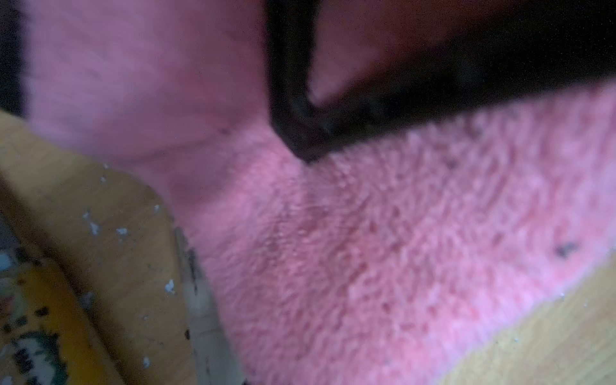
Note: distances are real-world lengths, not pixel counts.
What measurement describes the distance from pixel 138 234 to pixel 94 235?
0.021m

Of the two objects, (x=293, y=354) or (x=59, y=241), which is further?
(x=59, y=241)

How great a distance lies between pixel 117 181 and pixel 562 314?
0.254m

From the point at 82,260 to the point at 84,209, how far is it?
24mm

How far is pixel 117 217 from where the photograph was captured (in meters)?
0.108

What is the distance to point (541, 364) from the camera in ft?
0.404

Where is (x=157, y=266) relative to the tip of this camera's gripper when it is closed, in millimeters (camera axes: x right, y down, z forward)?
(-80, -17, 13)

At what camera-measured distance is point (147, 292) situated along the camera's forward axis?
108mm

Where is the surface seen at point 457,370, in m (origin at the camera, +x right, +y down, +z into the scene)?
(0.079, 0.091, 0.119)

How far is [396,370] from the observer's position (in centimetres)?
4.8

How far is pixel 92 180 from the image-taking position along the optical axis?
0.353 ft

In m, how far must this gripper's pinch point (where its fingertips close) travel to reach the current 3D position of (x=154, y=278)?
0.083

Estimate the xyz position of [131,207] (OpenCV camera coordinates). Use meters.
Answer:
(-0.093, 0.006, 0.109)

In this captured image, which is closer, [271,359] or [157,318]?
[271,359]

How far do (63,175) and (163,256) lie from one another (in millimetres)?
61

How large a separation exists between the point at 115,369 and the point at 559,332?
23.7cm

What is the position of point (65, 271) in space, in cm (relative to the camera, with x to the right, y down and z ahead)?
(-12.3, 3.5, 10.5)

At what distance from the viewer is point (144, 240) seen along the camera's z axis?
10.9 cm

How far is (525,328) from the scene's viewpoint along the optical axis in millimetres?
123

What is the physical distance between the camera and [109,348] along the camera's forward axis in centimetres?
10.5

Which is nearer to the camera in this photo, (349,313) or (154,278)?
(349,313)

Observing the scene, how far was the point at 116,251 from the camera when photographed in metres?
0.107

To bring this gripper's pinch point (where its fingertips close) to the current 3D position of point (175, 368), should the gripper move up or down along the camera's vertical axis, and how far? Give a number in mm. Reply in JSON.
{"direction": "down", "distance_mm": 31}

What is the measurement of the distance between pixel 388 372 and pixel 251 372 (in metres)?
0.035
